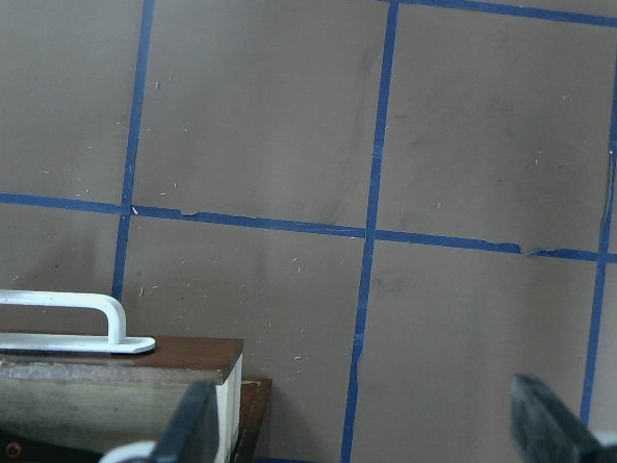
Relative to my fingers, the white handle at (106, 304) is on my left.
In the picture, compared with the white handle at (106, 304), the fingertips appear lower.
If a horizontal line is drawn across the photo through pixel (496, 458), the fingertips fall above it.
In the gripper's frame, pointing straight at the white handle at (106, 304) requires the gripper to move down.
